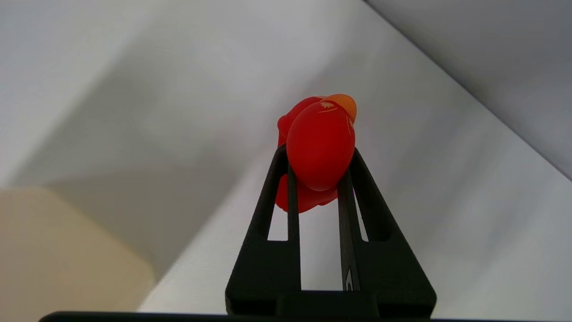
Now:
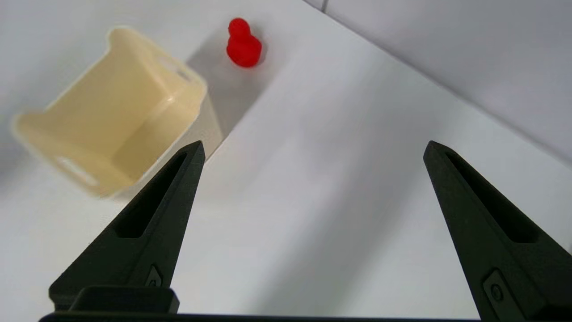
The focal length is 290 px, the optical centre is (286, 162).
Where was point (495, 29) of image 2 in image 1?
out of view
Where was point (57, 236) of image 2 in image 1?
out of view
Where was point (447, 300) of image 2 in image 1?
out of view
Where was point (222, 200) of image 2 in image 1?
out of view
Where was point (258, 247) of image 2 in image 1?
out of view
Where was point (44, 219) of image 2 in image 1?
out of view
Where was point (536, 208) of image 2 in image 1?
out of view
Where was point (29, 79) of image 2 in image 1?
out of view
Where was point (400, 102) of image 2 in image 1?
[489, 182]
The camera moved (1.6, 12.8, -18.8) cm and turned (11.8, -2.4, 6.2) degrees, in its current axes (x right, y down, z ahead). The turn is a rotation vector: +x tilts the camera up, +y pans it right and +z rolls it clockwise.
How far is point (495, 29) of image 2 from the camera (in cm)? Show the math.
In image 1: out of view, so can't triangulate
Depth ≈ 32.0 cm
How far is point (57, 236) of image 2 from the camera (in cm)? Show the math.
In image 1: out of view, so can't triangulate
Depth ≈ 30.8 cm
